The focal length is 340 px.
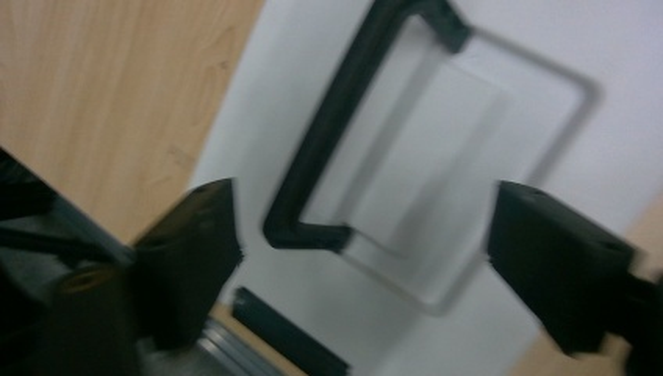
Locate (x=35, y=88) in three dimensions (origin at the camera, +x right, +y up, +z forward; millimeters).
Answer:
(-225, 76, 256)

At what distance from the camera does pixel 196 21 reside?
0.203m

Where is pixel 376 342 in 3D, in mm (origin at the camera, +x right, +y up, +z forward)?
(21, -72, 159)

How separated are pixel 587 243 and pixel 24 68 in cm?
35.8

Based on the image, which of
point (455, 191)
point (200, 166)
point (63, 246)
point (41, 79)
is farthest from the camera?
point (63, 246)

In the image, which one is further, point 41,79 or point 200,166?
point 41,79

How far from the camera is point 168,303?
0.216ft

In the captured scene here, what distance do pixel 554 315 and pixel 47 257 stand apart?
1413 mm

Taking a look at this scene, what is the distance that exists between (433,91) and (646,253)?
0.115 meters

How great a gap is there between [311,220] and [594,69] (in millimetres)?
126

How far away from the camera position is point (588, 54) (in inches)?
4.77

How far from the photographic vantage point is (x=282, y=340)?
0.175 metres

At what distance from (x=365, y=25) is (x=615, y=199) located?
110 millimetres

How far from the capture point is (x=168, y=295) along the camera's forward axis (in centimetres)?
6.5

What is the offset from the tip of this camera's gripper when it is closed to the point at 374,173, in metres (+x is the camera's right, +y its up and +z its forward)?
(0.009, 0.014, 0.037)

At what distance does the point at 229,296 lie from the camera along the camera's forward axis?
0.183 metres

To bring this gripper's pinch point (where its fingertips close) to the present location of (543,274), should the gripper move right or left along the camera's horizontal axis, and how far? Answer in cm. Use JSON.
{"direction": "right", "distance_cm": 3.8}

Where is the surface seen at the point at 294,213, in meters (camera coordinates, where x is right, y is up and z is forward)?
(-0.013, -0.009, 0.124)

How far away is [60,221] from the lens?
1.222 meters

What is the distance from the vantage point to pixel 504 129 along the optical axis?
0.137 metres

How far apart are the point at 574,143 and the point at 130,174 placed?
25.4 cm

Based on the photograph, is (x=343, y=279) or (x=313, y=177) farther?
(x=343, y=279)

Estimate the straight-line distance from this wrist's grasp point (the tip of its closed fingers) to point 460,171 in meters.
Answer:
0.055

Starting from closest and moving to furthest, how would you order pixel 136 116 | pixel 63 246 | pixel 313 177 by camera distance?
pixel 313 177, pixel 136 116, pixel 63 246

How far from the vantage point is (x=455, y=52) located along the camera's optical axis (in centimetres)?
13.8

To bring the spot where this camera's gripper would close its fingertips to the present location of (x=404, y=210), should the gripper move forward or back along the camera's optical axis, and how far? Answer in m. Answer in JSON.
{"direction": "forward", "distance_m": 0.035}

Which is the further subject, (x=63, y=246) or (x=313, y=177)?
(x=63, y=246)
